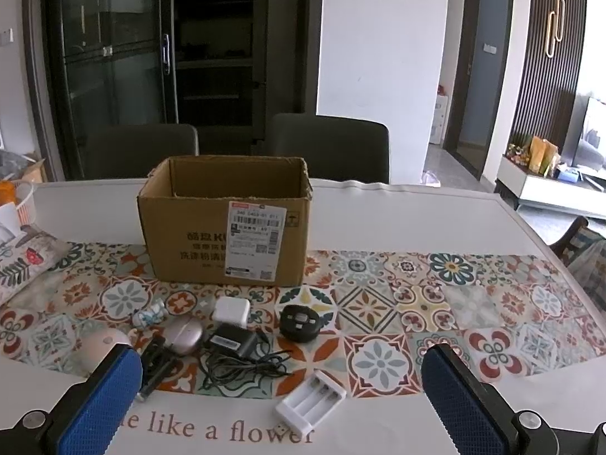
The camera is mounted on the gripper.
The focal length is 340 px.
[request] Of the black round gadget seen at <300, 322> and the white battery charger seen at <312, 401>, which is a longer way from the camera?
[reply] It would be the black round gadget.
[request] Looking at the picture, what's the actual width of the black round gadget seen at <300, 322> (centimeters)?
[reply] I'd put it at 5.4 cm.
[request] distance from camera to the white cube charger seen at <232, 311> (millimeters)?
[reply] About 440 mm from the camera.
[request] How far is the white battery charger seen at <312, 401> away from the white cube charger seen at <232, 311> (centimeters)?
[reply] My estimate is 15.7 cm.
